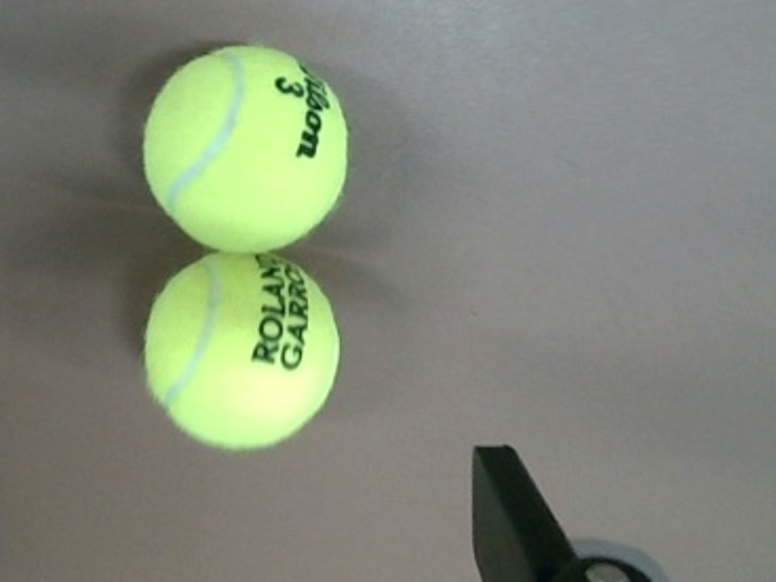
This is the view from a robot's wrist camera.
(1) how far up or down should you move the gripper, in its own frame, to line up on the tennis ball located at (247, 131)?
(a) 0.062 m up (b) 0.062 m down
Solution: (a)
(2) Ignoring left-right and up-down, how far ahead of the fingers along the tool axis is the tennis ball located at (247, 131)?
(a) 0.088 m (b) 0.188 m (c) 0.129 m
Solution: (a)
